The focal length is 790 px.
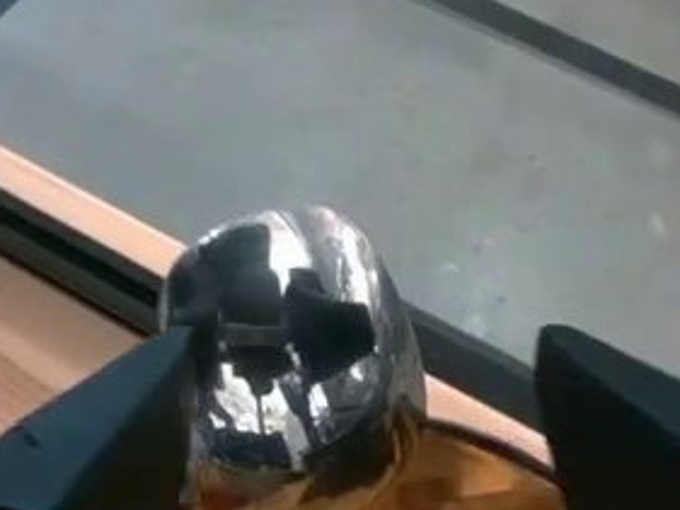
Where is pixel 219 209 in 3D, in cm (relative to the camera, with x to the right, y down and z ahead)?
(-20.1, -7.6, 129.7)

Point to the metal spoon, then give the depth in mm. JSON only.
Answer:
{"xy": [286, 373], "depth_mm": 118}

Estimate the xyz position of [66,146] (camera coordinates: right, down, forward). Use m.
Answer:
(-0.470, -0.187, 1.333)

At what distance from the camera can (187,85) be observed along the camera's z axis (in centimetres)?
141.3

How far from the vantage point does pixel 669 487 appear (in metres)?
0.078

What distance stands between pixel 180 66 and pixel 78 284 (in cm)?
120.3

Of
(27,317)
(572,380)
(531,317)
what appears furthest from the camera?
(531,317)

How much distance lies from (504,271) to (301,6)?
0.663 metres

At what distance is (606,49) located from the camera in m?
1.536

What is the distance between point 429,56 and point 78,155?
26.32 inches

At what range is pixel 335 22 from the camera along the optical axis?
59.58 inches

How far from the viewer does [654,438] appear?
0.080 metres

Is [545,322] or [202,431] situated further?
[545,322]

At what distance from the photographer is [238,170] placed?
1.335 metres

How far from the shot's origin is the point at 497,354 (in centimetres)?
121.8

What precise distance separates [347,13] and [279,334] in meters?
1.488

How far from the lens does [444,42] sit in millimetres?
1510

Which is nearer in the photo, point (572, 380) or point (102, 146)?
point (572, 380)
